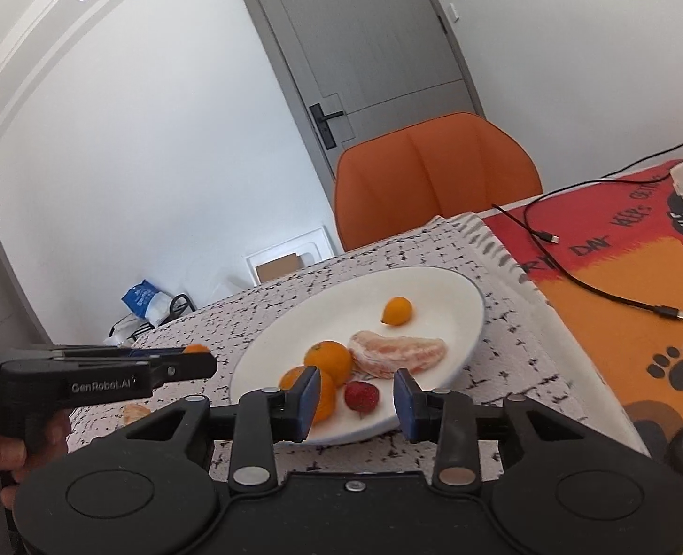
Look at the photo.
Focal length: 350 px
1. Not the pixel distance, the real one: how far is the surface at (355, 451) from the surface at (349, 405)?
Roughly 0.031 m
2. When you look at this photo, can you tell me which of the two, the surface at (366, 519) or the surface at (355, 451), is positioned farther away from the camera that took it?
The surface at (355, 451)
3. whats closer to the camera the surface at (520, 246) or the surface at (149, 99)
The surface at (520, 246)
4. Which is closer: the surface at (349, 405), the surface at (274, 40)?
The surface at (349, 405)
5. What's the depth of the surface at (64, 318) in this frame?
Roughly 2.115 m
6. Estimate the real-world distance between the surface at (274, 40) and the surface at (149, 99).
Roughly 0.764 m
